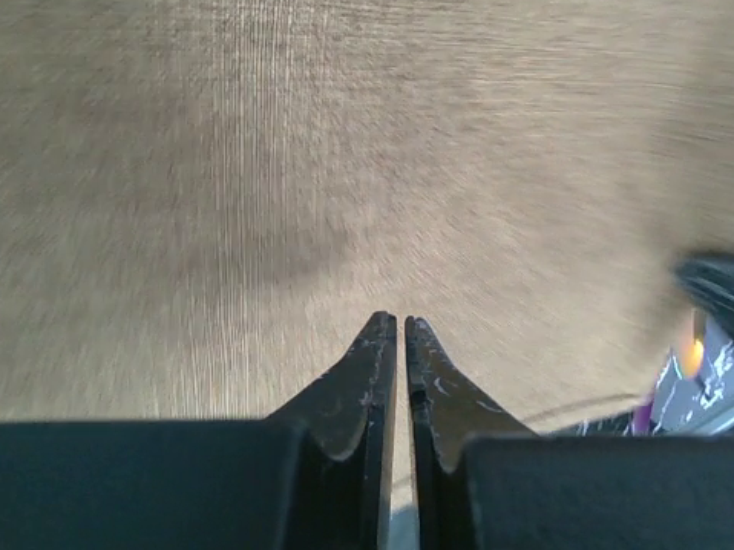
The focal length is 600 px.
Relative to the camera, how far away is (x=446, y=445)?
0.071 metres

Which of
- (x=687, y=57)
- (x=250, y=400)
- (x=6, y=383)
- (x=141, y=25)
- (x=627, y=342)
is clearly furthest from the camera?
(x=627, y=342)

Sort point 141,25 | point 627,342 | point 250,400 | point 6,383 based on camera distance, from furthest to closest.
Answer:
point 627,342 > point 250,400 > point 6,383 > point 141,25

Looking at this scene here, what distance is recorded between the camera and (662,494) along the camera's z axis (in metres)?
0.031

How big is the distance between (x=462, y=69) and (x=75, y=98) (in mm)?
95

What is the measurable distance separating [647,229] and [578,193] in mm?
51

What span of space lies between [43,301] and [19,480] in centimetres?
10.9

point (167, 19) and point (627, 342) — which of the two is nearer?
point (167, 19)

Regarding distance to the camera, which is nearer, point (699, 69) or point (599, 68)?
point (599, 68)

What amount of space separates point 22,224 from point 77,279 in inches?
0.64

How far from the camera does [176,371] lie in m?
0.157

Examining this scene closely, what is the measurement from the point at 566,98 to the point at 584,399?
152 millimetres

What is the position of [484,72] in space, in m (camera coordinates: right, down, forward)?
(0.033, -0.057, 0.164)

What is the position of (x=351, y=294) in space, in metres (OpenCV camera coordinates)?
(-0.004, 0.006, 0.177)

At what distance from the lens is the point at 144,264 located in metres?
0.138

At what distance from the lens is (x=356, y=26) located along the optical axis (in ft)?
0.451

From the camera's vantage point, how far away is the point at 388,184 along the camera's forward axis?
0.166 metres

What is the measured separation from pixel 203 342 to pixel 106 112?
62mm

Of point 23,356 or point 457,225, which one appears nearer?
point 23,356

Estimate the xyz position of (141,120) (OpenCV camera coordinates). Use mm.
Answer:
(-45, -31, 123)

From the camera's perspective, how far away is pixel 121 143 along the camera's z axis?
12.3cm

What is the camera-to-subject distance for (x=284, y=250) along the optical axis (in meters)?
0.157

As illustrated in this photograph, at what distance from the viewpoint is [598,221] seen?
0.737 feet
